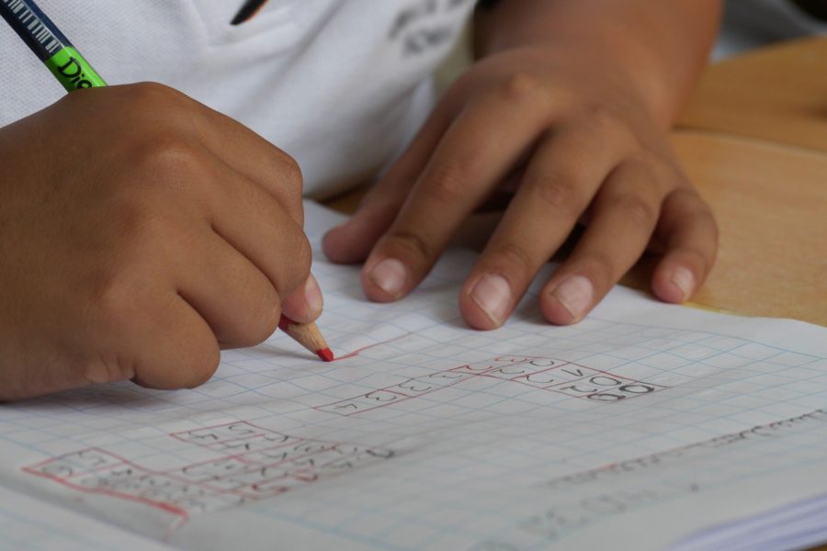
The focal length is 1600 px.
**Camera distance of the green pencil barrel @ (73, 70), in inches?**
I'd say 12.3 inches.

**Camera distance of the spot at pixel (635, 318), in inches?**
I'd say 13.5 inches.

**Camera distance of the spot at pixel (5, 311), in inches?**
I'd say 11.3 inches.

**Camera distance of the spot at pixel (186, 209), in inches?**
I'd say 11.5 inches.

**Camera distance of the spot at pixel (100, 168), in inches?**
I'd say 11.5 inches.

